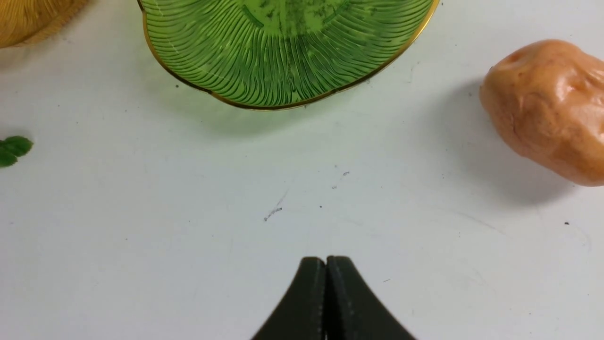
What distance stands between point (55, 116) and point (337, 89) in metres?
0.269

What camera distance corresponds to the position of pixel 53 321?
363 millimetres

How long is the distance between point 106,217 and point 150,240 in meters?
0.047

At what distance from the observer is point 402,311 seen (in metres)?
0.288

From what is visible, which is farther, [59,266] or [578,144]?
[59,266]

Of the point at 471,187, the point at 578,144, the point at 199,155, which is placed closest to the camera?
the point at 578,144

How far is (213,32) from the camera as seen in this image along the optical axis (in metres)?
0.346

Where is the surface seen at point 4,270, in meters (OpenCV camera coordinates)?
(-0.274, 0.083, 0.383)

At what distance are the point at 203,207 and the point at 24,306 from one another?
0.190 m

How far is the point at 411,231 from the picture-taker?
0.294m

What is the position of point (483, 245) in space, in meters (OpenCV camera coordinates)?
(0.112, 0.044, 0.280)

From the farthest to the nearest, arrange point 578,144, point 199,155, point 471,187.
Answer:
point 199,155 → point 471,187 → point 578,144

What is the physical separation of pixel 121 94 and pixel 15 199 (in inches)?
5.49

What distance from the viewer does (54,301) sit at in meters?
0.365

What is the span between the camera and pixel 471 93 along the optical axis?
11.66 inches

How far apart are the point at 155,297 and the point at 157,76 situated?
0.182m

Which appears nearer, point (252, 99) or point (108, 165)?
point (252, 99)

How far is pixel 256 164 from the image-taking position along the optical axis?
331 mm

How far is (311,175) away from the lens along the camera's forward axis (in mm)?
318

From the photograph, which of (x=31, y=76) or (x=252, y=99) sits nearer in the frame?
(x=252, y=99)

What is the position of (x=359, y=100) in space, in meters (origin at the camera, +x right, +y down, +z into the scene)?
(0.036, -0.057, 0.316)

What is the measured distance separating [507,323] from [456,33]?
7.77 inches

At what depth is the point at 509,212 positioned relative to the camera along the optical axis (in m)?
0.279
